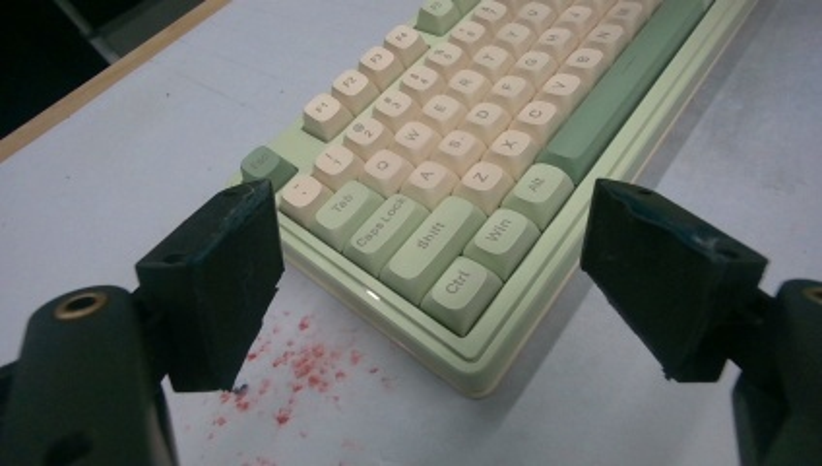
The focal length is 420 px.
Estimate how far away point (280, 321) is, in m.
0.18
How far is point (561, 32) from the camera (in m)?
0.19
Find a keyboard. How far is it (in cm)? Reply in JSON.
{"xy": [512, 99], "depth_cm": 17.5}
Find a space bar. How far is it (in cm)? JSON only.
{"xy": [578, 144], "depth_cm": 15.5}
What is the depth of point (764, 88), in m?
0.18
